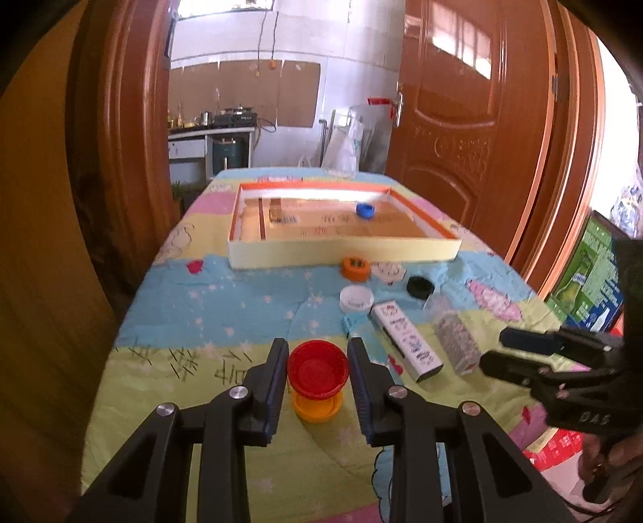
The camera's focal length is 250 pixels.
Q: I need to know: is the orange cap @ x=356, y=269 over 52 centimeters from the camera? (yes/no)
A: no
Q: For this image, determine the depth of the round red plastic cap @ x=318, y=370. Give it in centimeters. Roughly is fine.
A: About 11 centimeters.
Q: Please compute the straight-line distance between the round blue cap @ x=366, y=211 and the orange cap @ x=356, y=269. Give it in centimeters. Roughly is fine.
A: 16 centimeters
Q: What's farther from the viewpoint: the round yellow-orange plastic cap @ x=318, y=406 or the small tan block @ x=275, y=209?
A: The small tan block is the more distant one.
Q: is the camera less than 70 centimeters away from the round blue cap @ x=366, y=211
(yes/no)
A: yes
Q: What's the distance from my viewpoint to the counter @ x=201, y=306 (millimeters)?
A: It's 199 millimeters away.
